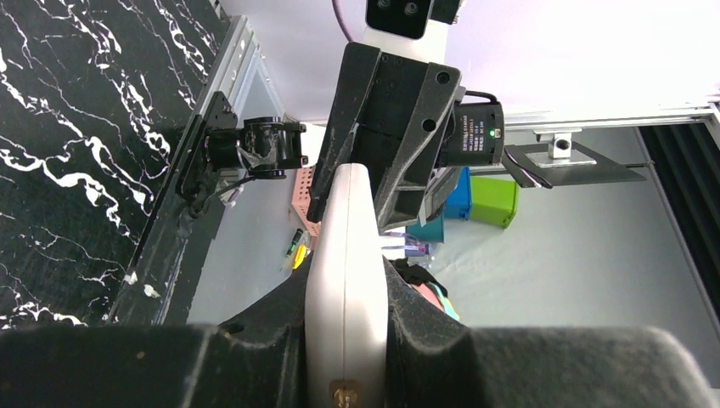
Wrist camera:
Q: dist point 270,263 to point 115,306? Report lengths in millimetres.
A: About 403 mm, straight-line.
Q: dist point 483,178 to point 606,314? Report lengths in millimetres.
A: About 1268 mm, straight-line.
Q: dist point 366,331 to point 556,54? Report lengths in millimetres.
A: About 798 mm, straight-line.
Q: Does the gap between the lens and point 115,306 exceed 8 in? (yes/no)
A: Yes
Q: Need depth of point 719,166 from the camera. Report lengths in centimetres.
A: I'd say 240.6 cm.
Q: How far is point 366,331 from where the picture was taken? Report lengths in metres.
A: Point 366,331 sits about 0.072 m away.
